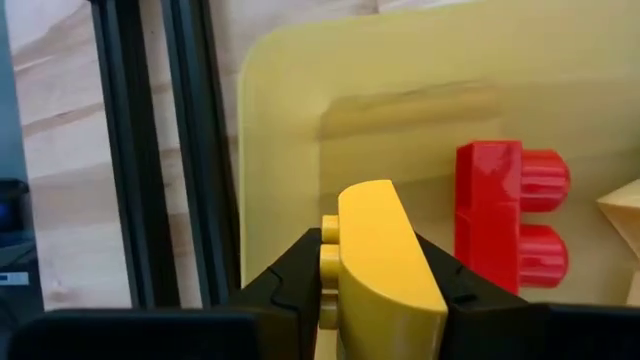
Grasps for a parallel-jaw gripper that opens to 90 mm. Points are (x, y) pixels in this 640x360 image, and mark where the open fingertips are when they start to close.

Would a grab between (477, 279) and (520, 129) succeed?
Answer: Yes

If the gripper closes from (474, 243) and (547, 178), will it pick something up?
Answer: No

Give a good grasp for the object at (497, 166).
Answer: [[428, 207], [585, 214]]

